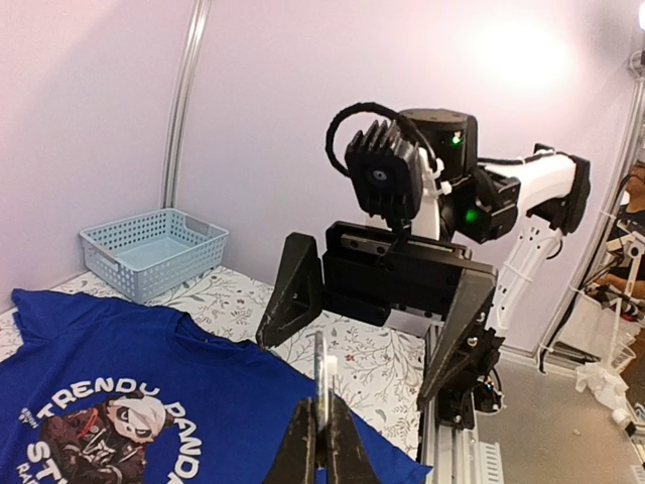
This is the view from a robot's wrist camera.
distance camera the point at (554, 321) Maybe 0.653m.
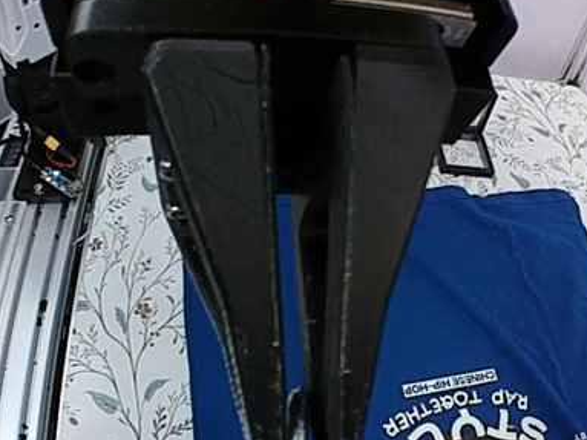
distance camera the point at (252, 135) Maybe 0.082m.
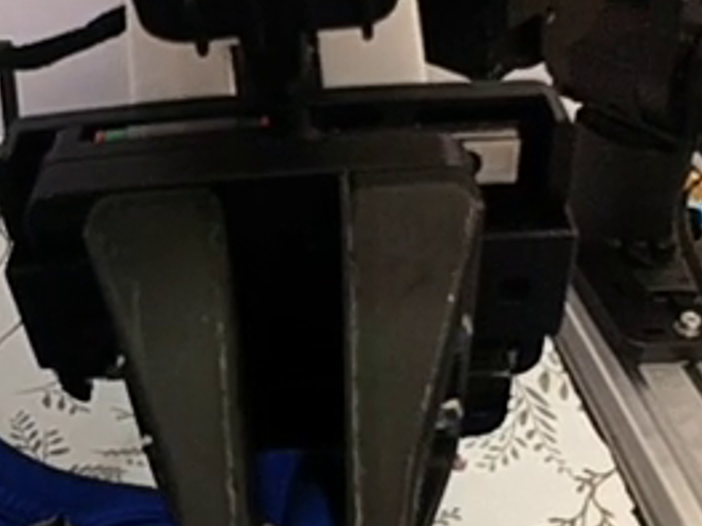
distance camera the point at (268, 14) Maybe 0.124m.
